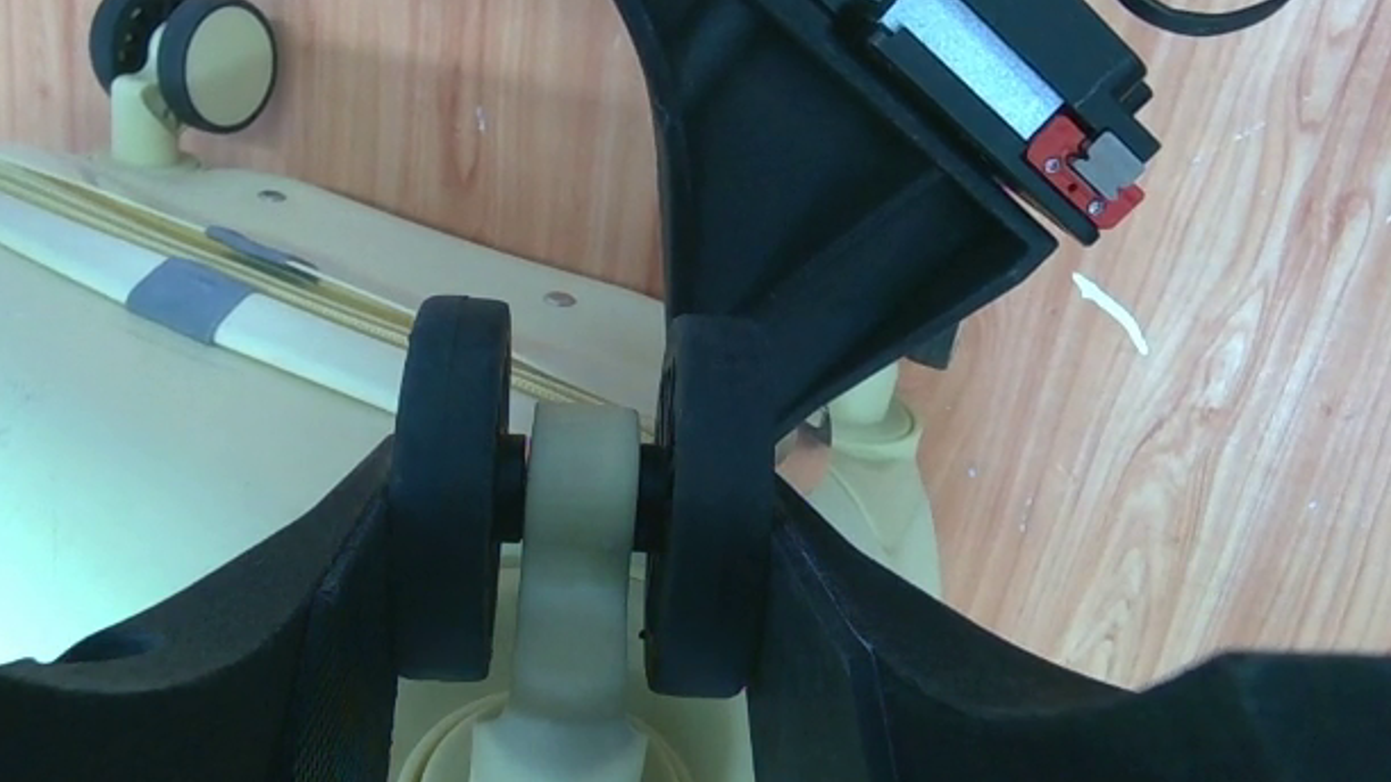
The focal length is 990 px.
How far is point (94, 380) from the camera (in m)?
0.247
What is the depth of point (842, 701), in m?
0.080
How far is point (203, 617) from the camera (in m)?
0.084
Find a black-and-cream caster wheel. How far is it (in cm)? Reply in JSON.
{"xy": [455, 483], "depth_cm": 11.2}
